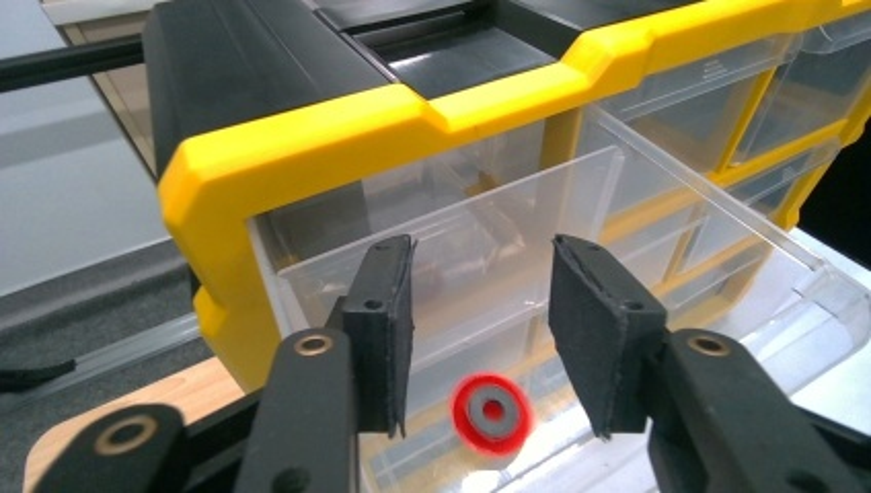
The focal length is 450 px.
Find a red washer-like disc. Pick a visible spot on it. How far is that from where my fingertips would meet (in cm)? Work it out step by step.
Where the fingertips would meet: pixel (473, 276), depth ≈ 11.4 cm
Red washer-like disc: pixel (491, 409), depth ≈ 16.3 cm
Forward = object depth − fingertip depth = 16.3 − 11.4 = 4.9 cm
Right of the fingertips ≈ 1.1 cm
Down from the fingertips ≈ 5.2 cm
Distance = √(forward² + right² + down²) = √(4.9² + 1.1² + 5.2²) = 7.2 cm
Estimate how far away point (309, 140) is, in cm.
11.2
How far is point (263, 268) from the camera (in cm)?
10.9
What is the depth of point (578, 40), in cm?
14.9
